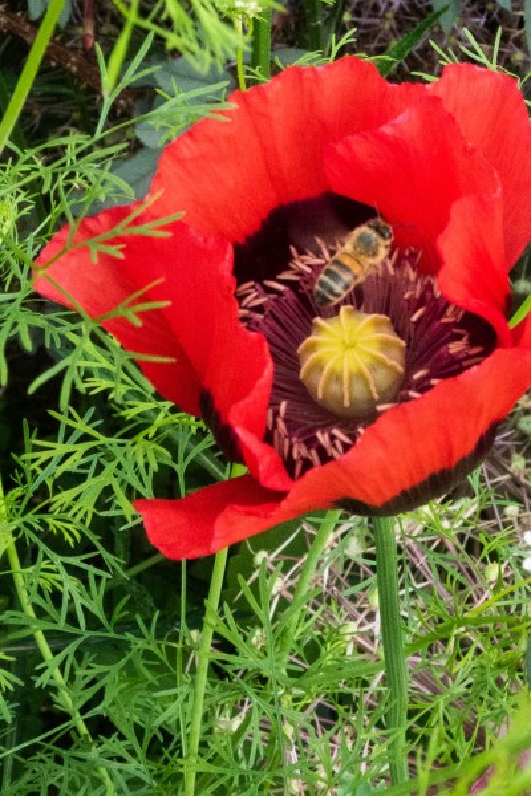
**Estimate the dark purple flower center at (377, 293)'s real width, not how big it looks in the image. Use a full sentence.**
The physical width of the dark purple flower center at (377, 293) comes out to 33 mm.

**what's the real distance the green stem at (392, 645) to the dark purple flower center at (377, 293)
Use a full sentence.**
As the crow flies, the green stem at (392, 645) to the dark purple flower center at (377, 293) is 53 mm.

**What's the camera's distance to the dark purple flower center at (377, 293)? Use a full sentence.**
The camera depth at the dark purple flower center at (377, 293) is 264 mm.

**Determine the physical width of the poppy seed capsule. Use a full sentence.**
The estimated width of the poppy seed capsule is 14 mm.

